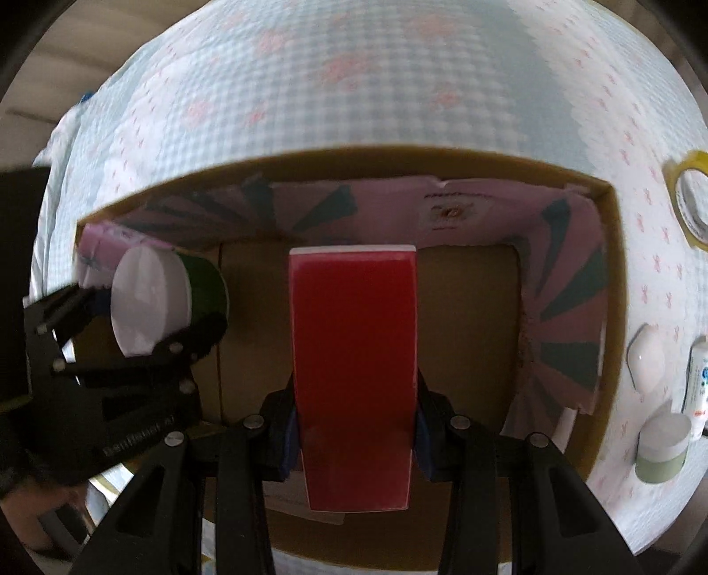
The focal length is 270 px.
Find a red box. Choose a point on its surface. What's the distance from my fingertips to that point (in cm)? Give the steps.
Where the fingertips would meet: at (357, 375), depth ≈ 12.9 cm
Red box: at (354, 376), depth ≈ 8.8 cm
Ahead = object depth - fingertip depth = 8.8 - 12.9 = -4.1 cm
Right of the fingertips ≈ -0.1 cm
Down from the fingertips ≈ -1.1 cm
Distance = sqrt(ahead^2 + right^2 + down^2) = sqrt((-4.1)^2 + (-0.1)^2 + (-1.1)^2) = 4.2 cm
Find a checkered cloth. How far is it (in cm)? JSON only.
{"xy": [354, 89], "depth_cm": 17.0}
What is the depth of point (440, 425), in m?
0.077
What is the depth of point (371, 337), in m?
0.087
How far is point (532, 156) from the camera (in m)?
0.145
